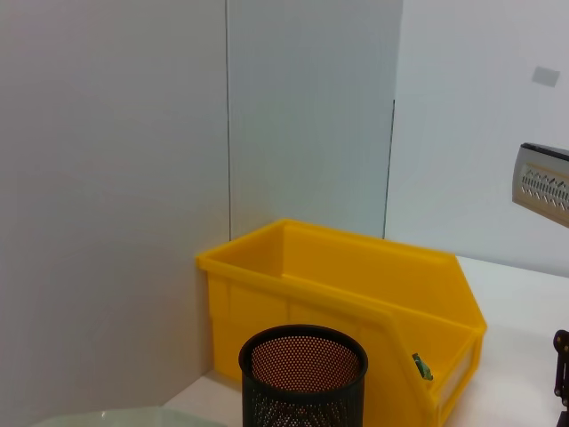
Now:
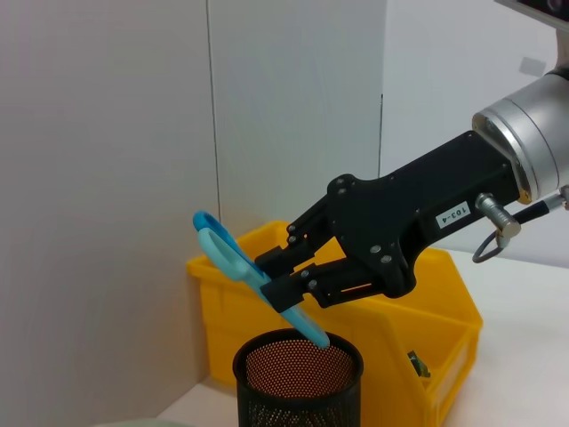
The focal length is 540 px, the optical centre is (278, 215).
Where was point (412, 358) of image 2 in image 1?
[416, 360]
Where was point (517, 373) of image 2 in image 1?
[520, 379]
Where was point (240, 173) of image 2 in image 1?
[252, 169]
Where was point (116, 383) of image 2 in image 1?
[123, 372]
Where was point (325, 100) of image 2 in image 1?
[339, 101]
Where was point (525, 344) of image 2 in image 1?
[529, 352]
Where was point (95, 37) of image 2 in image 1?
[117, 30]
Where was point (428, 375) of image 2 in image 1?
[430, 378]
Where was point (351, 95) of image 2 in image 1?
[364, 97]
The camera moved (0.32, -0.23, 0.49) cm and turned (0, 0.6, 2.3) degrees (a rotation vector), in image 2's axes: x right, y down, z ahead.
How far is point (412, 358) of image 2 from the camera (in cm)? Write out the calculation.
In image 1: (416, 360)
Lens distortion: small
Without the rotation = (416, 360) rotated by (0, -0.6, -2.3) degrees = (416, 354)
Disparity in x = 416 - 412 = 4 px, too small to triangulate
Estimated depth ~ 45.0 cm
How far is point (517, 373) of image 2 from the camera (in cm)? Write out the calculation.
In image 1: (520, 379)
Lens distortion: small
Without the rotation = (520, 379) rotated by (0, -0.6, -2.3) degrees = (520, 369)
Disparity in y = 369 - 373 = -4 px, too small to triangulate
Estimated depth ~ 50.2 cm
